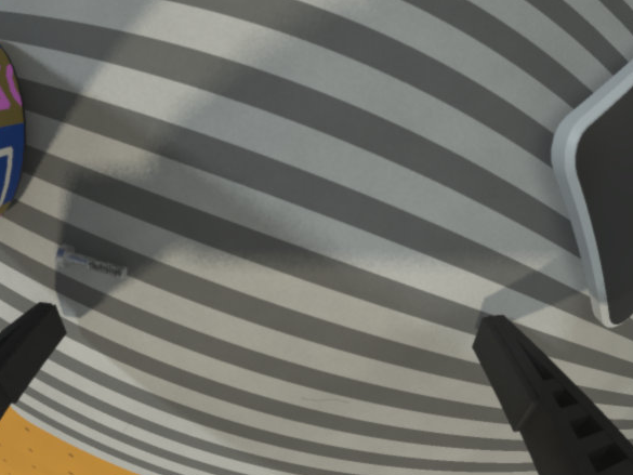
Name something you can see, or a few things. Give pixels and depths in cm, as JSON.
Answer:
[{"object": "bolt", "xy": [89, 262], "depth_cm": 7.2}]

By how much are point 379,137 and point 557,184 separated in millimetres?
47

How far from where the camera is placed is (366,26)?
0.194 feet

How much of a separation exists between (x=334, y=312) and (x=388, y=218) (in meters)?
0.026

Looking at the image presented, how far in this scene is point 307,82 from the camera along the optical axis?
63 mm

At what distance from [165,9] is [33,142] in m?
0.045

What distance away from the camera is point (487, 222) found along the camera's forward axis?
2.95 inches

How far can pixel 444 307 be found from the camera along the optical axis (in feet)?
0.273

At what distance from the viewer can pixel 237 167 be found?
69 mm

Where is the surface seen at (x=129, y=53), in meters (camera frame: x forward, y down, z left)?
(0.059, -0.037, 0.037)

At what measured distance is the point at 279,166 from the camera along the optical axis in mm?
69

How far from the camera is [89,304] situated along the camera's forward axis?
3.17 inches

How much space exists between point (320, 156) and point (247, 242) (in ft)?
0.079

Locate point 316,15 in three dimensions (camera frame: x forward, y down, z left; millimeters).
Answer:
(58, -42, -1)

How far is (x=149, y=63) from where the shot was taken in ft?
0.196
